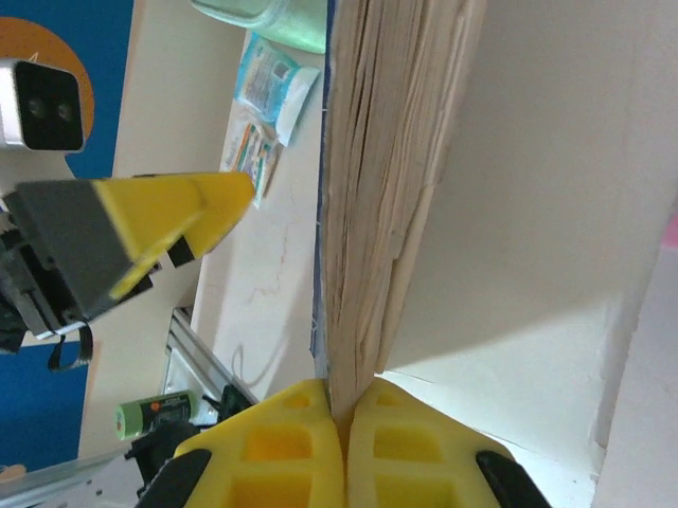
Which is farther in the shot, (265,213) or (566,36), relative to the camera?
(265,213)

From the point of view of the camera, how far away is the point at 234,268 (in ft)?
1.92

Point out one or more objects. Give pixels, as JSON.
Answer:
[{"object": "pages", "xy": [392, 180]}]

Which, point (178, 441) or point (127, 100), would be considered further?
point (127, 100)

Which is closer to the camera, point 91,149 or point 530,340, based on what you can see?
point 530,340

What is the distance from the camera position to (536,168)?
28.8cm

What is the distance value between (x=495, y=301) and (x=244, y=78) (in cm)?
44.6

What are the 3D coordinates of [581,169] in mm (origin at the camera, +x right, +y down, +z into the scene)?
(158, -55, 268)

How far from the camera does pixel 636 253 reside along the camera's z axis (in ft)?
0.81

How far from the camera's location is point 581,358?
266 mm

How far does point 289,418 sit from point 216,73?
2.151ft

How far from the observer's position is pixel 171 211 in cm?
17.1

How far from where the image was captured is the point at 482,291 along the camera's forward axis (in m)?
0.32

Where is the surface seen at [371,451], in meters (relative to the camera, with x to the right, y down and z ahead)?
(0.005, 0.031, 0.065)

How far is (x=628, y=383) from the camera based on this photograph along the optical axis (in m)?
0.25

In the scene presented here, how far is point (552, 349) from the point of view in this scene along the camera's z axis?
27.9 cm

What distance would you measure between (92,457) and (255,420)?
0.83 m

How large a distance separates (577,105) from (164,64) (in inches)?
20.94
